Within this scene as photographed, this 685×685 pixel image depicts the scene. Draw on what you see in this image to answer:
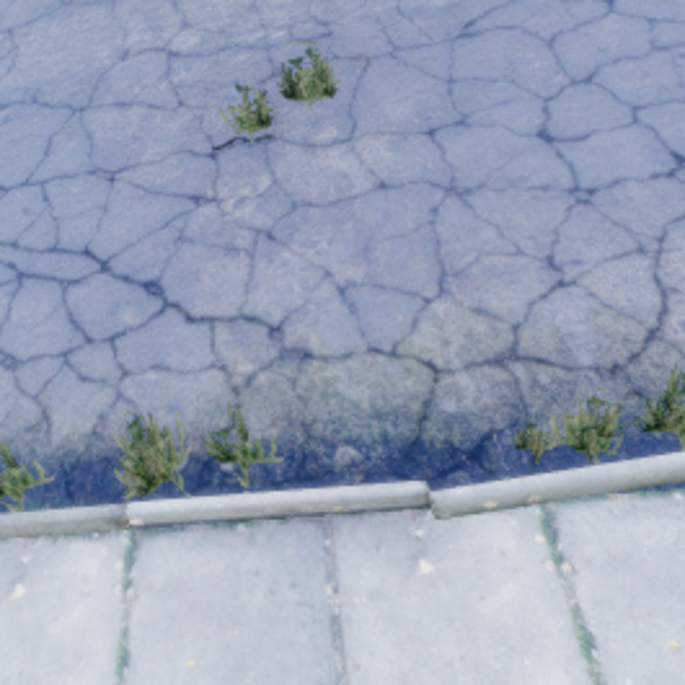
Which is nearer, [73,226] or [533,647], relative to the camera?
[533,647]

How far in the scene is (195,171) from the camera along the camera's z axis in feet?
20.1

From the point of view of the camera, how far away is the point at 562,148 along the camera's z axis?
5.84 metres

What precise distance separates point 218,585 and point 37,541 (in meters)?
1.02

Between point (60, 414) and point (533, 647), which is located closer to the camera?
point (533, 647)

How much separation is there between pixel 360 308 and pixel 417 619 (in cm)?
178

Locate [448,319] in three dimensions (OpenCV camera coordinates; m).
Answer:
(0.56, -0.17, 5.06)

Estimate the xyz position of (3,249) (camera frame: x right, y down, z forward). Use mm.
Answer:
(-2535, -680, 5819)

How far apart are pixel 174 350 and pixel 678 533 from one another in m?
2.70

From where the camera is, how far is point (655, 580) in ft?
13.5

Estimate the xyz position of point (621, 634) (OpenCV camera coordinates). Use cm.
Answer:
(107, 114, 400)

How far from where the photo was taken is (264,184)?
19.5 feet

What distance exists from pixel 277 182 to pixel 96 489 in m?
2.56

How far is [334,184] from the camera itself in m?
5.86

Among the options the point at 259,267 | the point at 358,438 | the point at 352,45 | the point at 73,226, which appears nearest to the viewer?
the point at 358,438

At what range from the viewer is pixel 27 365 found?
16.8 feet

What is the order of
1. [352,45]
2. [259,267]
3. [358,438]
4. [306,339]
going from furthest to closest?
[352,45], [259,267], [306,339], [358,438]

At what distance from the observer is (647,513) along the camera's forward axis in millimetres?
4306

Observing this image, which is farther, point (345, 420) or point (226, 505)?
point (345, 420)

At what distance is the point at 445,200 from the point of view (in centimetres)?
566

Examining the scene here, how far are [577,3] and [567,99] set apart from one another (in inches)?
50.6

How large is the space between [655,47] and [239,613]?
4.96 meters

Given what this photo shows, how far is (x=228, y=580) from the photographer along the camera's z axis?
422 cm
